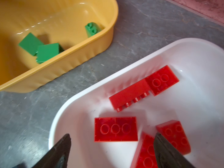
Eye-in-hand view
What is the depth gap between the gripper fingertips and the white container at pixel x=212, y=88, along the approach direction only? Measure in inches.
=> 2.9
Tell me whether the white container at pixel x=212, y=88 is left or right of the end effector.
=> right
